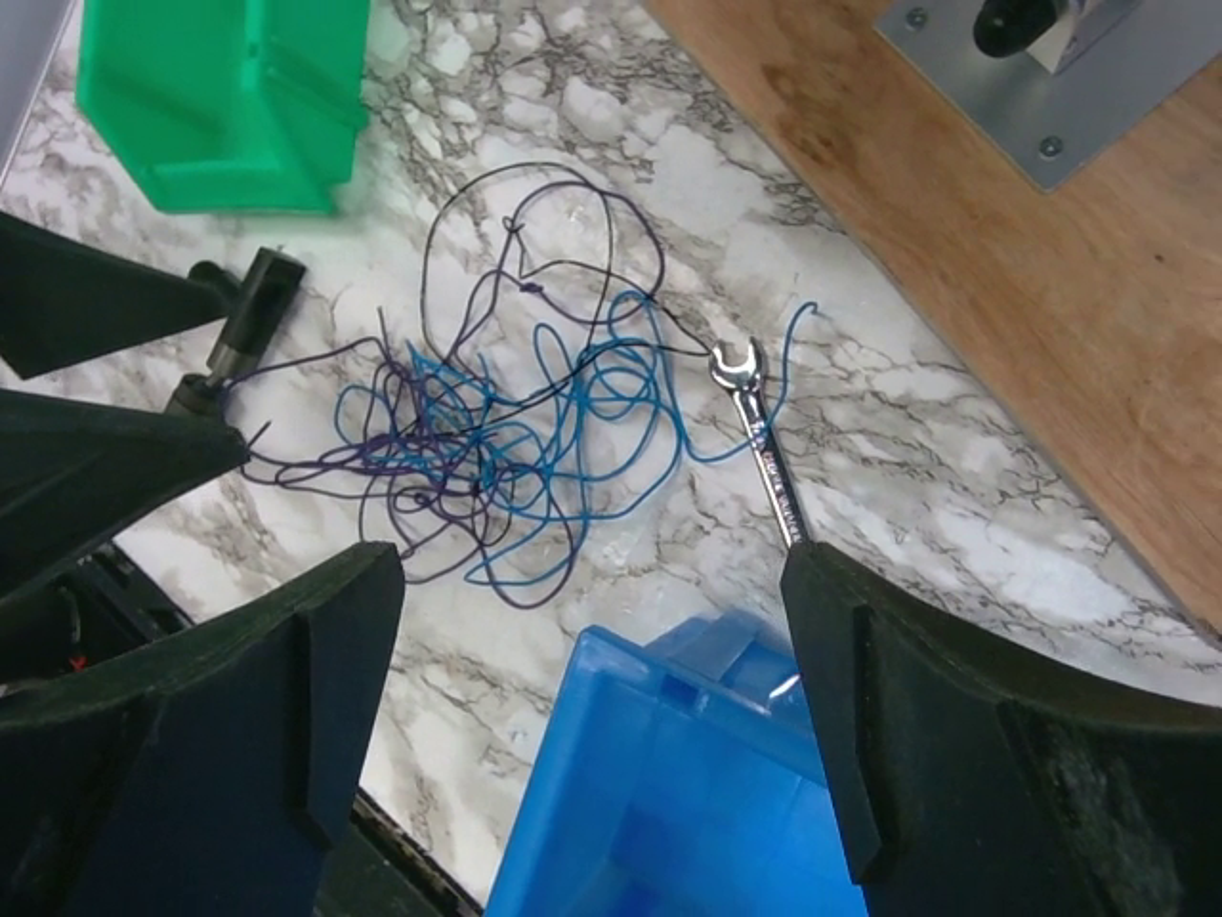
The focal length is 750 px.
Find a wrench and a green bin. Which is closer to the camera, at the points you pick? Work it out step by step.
Wrench: pixel (739, 381), depth ~ 33.3 cm
Green bin: pixel (222, 104), depth ~ 43.9 cm
Comparison: 33.3 < 43.9
Closer: wrench
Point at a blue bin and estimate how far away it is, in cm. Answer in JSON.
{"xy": [676, 801], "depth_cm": 34.3}
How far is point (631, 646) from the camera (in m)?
0.239
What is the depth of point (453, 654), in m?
0.387
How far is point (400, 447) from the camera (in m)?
0.397
